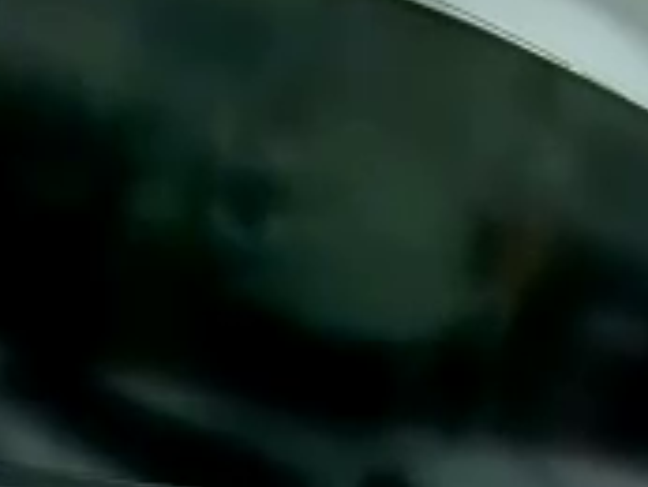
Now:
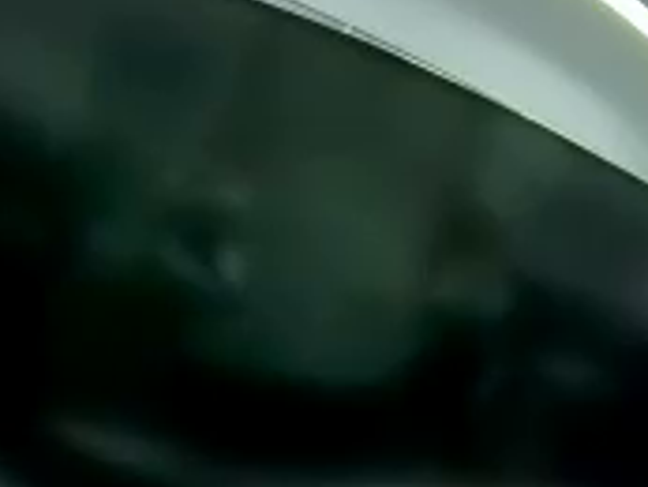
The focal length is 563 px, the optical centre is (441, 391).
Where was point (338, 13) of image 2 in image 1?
out of view
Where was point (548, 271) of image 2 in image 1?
[586, 225]
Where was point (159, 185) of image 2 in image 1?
[200, 145]
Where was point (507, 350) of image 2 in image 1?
[544, 303]
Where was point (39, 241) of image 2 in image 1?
[87, 202]
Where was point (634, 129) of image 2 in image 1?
out of view
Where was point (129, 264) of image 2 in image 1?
[174, 222]
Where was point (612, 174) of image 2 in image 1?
out of view
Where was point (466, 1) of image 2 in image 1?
out of view
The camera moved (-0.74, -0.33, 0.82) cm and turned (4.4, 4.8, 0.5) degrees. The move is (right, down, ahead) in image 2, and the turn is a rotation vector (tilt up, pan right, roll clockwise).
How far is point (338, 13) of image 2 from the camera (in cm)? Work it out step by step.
In image 1: out of view, so can't triangulate
Estimated depth ~ 266.6 cm
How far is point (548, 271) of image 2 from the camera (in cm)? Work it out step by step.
In image 1: (586, 225)
Lens distortion: too large to triangulate
Estimated depth ~ 40.6 cm
